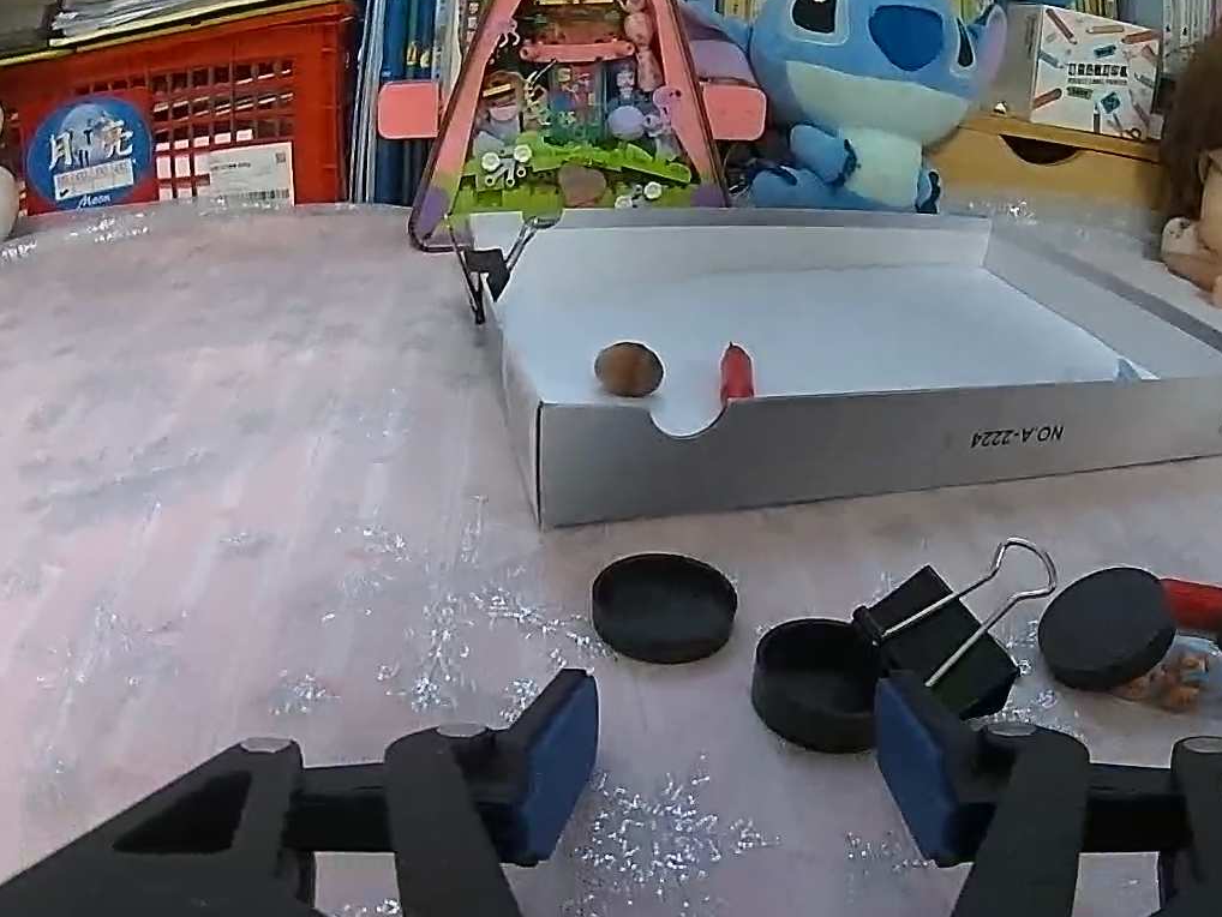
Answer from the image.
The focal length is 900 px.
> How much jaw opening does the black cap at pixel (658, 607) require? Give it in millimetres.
34 millimetres
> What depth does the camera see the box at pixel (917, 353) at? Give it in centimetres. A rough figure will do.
38 centimetres
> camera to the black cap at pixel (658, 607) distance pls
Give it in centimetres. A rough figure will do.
21 centimetres
